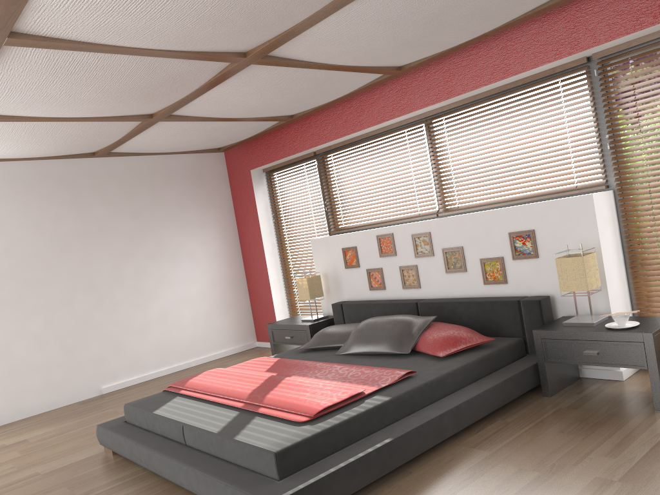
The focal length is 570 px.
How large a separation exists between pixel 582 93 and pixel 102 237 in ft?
15.4

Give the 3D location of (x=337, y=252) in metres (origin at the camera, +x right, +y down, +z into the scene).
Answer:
(0.07, 0.05, 5.53)

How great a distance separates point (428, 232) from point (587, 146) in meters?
1.34

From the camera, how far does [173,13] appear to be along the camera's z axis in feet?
8.39

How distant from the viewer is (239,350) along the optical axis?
6861mm

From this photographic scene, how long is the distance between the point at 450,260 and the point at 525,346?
0.92 meters

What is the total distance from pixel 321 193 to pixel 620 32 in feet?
10.7

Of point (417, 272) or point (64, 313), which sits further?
point (64, 313)

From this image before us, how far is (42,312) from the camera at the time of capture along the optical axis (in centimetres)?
553

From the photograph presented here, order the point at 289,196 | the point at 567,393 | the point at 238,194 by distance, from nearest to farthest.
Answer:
the point at 567,393 → the point at 289,196 → the point at 238,194

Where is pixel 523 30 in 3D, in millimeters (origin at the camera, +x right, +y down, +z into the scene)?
(1317, -1480, 3901)

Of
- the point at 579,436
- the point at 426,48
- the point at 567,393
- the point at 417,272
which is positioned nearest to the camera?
the point at 579,436

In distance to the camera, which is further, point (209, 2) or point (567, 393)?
point (567, 393)

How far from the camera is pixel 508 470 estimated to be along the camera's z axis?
267 cm

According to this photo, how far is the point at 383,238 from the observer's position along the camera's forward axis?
198 inches

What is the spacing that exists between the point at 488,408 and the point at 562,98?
2.17 m

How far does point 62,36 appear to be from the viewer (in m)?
2.74

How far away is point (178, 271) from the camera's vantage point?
255 inches

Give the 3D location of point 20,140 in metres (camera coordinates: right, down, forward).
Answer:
(-2.37, -0.82, 4.37)

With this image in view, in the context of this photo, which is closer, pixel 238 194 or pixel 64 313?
pixel 64 313

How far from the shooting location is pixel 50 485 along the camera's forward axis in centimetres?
350

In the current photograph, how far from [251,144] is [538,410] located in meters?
4.38

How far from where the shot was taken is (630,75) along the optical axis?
3613mm
